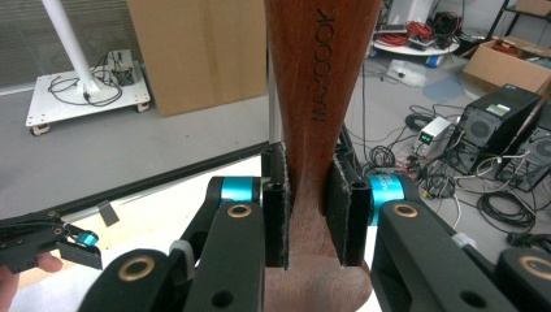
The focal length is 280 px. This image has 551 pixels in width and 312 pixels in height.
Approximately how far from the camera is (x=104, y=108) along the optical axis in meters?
1.683

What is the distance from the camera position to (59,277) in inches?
15.34

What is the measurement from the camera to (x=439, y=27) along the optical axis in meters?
2.624

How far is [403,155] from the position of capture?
1.600 m

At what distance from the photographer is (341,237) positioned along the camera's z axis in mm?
84

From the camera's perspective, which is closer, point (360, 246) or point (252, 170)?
point (360, 246)

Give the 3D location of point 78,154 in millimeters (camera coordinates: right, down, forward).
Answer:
(-1040, -7, 1482)

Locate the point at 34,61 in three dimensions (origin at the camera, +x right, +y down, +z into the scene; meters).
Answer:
(-1.640, -0.637, 1.908)

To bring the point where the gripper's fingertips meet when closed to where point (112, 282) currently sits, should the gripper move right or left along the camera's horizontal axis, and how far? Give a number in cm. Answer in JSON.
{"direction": "left", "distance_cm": 3.7}

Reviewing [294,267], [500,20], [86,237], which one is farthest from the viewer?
[500,20]

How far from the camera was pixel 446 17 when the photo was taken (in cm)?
266.8

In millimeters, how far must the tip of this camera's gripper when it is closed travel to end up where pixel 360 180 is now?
34

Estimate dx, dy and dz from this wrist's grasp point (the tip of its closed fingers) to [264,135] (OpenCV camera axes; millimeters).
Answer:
(-73, -120, 1536)

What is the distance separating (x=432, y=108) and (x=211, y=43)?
155.1cm

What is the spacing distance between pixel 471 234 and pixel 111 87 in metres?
2.178

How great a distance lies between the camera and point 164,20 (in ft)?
4.732

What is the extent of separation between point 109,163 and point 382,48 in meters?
2.288

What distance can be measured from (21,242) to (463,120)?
1.634m

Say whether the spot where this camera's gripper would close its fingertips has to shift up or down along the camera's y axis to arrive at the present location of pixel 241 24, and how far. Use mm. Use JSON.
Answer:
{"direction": "up", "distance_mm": 772}

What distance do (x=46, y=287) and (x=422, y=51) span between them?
277.3cm

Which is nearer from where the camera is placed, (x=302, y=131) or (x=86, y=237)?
(x=302, y=131)

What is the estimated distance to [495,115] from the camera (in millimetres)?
1267

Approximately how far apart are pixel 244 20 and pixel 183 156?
2.830 ft

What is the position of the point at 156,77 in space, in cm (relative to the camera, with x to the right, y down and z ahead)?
(-67.7, -44.4, 160.4)

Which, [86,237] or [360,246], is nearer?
[360,246]

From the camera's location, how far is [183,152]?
1516mm

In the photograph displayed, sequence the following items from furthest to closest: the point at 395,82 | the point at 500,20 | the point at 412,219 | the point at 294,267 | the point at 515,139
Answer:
the point at 500,20 > the point at 395,82 > the point at 515,139 > the point at 294,267 > the point at 412,219
